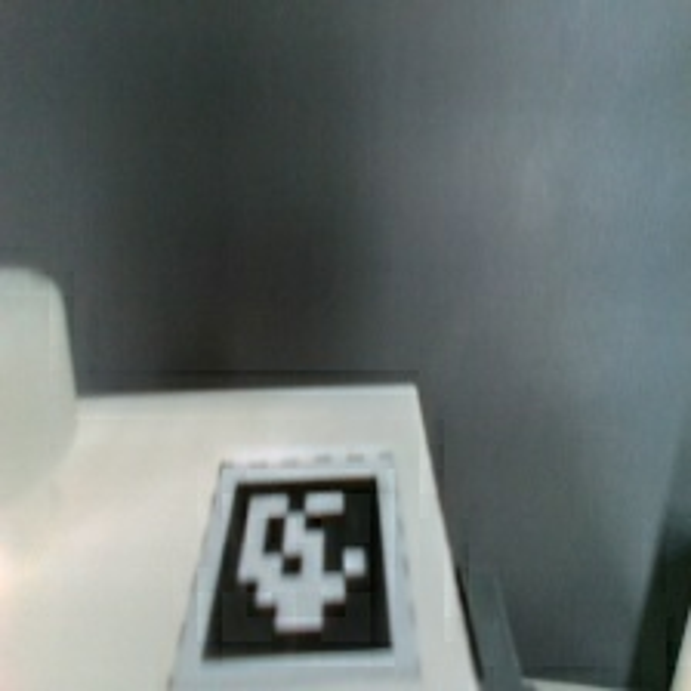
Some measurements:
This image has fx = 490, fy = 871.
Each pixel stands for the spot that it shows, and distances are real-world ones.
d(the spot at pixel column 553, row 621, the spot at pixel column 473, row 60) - 11.1 centimetres
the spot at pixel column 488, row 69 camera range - 13.5 centimetres
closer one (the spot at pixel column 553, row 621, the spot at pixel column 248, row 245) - the spot at pixel column 248, row 245
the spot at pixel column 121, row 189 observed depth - 12.7 centimetres
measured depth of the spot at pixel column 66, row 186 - 12.5 centimetres
